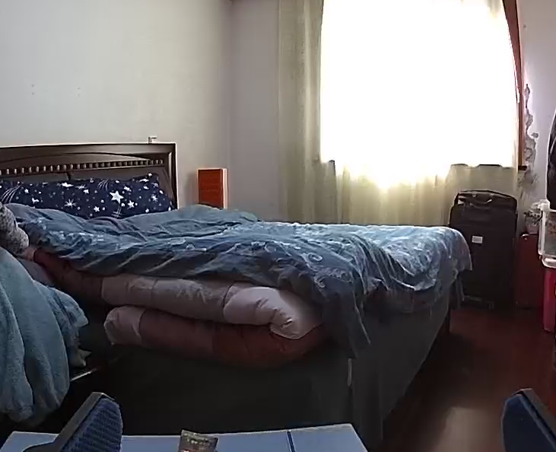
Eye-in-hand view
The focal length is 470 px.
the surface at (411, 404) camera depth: 169.0 centimetres.
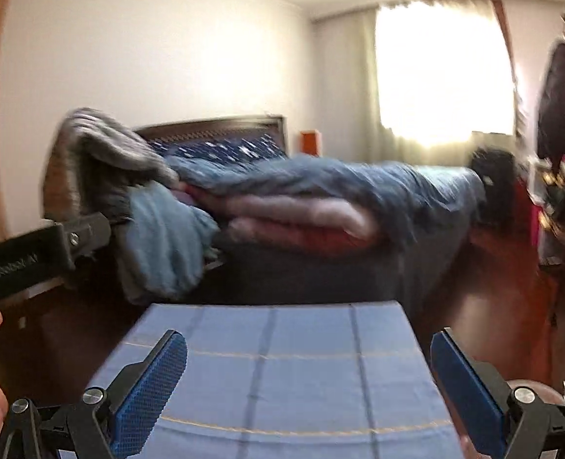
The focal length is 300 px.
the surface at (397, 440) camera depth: 28.7 centimetres.
